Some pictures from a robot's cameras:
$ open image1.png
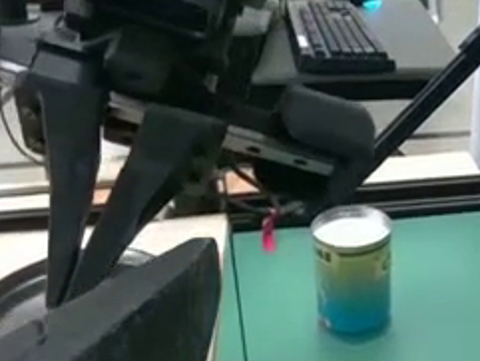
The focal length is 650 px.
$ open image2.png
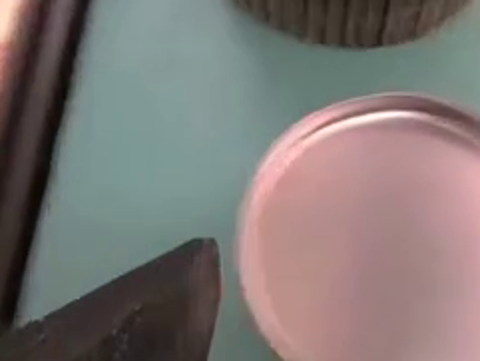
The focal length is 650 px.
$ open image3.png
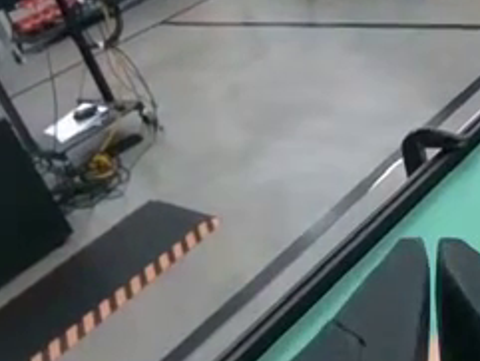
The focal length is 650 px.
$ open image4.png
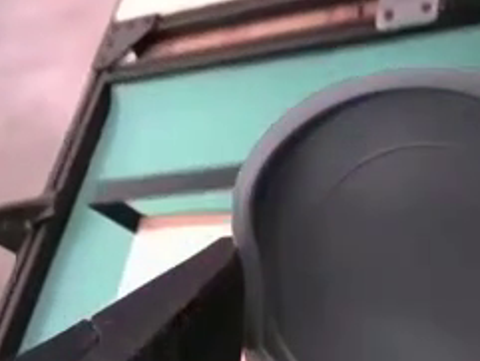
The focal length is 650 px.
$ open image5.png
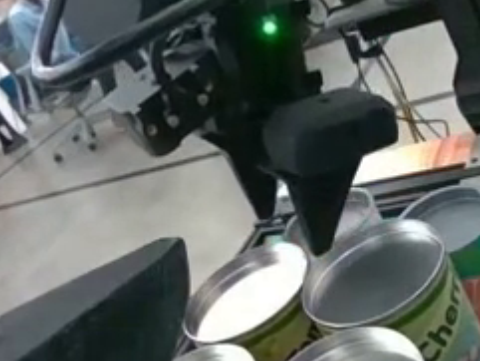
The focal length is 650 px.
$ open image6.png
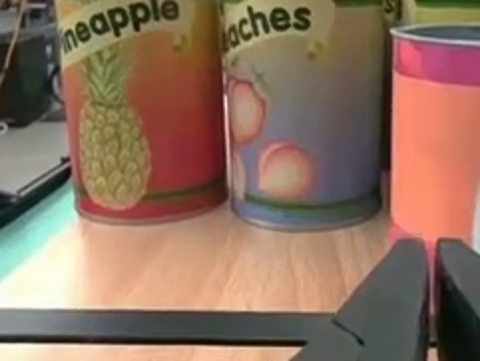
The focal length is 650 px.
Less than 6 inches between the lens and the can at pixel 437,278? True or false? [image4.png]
True.
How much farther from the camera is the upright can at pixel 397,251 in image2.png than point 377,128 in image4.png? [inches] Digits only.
1.4
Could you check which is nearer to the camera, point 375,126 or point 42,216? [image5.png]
point 375,126
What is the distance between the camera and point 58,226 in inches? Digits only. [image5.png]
164.3
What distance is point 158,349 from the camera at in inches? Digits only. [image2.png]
3.5
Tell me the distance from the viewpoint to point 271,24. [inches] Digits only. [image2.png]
10.3
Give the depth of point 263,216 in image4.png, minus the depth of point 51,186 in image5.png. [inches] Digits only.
-192.1
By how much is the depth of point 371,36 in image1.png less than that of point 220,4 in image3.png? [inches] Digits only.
175.7
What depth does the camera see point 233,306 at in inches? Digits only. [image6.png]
8.4
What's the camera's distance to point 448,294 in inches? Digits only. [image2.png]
5.0
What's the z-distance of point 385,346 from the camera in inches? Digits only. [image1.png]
21.4
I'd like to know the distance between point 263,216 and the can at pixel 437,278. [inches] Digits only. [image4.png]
1.1
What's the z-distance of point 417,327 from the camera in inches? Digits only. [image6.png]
2.8
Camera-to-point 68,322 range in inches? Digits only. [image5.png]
3.2
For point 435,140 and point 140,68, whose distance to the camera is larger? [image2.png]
point 140,68
